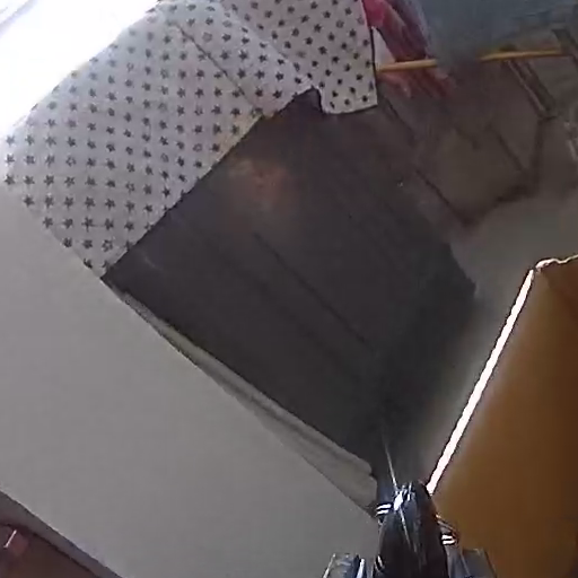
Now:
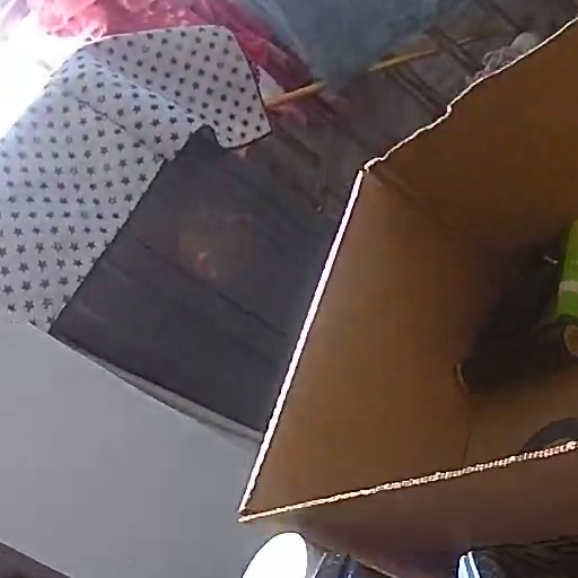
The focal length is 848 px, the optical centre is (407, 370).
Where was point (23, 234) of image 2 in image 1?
[96, 166]
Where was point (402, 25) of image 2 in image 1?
[531, 20]
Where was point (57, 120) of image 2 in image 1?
[155, 49]
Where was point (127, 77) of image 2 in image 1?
[238, 18]
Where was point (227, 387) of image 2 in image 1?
[275, 366]
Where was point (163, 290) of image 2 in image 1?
[231, 254]
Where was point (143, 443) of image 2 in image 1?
[180, 416]
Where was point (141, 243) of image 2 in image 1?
[219, 200]
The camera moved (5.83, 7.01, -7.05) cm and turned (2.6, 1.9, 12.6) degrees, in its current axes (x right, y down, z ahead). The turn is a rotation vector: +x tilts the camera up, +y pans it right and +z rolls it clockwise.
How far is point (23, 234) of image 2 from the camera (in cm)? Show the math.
Same point in image 1: (96, 166)
Lens distortion: too large to triangulate
Estimated depth ≈ 107.8 cm
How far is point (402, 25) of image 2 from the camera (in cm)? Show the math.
Same point in image 1: (531, 20)
Lens distortion: too large to triangulate
Estimated depth ≈ 170.0 cm
